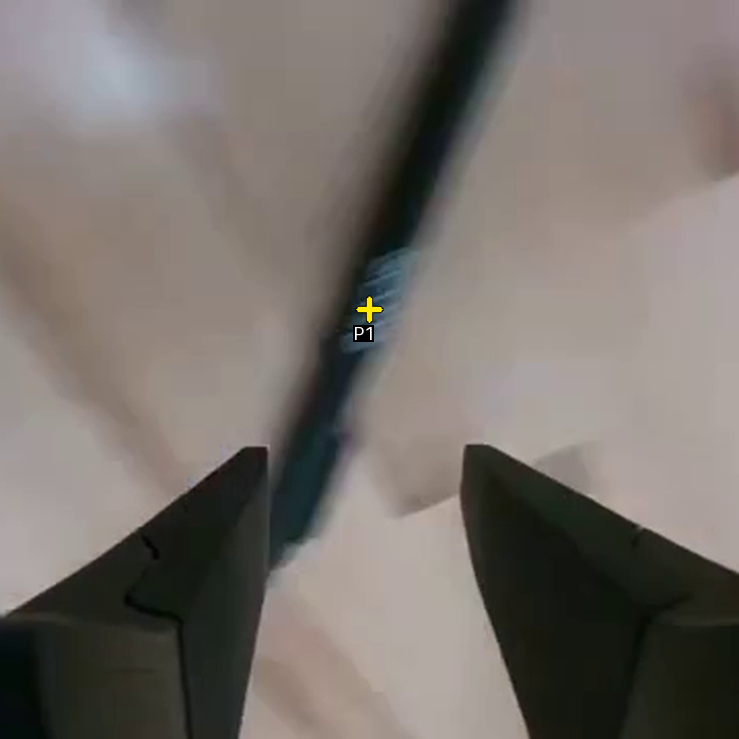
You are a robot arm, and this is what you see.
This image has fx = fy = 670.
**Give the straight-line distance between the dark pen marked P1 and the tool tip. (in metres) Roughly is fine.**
Roughly 0.03 m

